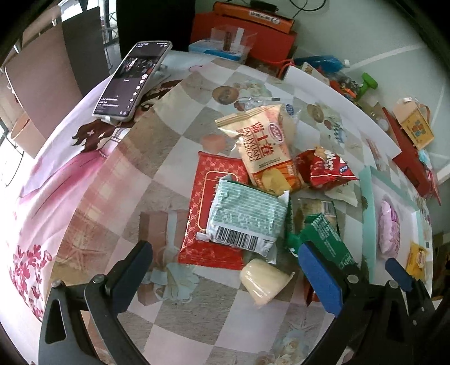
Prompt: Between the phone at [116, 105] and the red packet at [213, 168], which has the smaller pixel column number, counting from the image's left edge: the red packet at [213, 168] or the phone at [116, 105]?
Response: the phone

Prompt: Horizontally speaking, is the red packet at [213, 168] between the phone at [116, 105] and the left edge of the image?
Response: no

